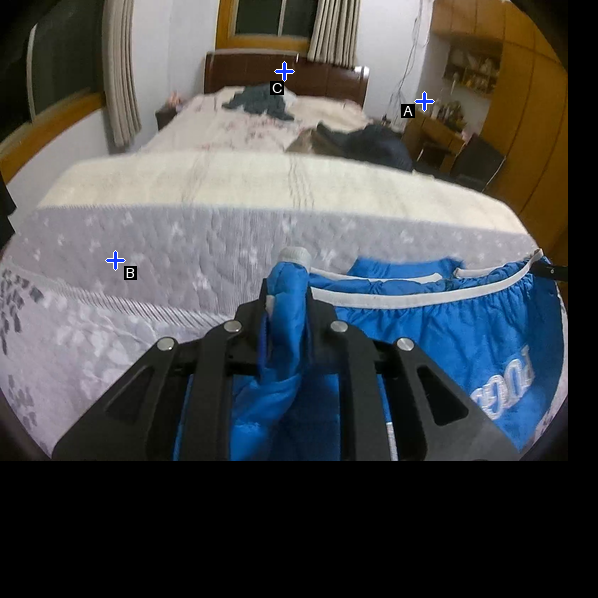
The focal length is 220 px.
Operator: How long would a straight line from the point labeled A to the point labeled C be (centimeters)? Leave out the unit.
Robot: 181.1
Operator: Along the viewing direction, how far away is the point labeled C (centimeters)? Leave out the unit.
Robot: 186.0
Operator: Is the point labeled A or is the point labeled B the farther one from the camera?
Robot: point labeled A
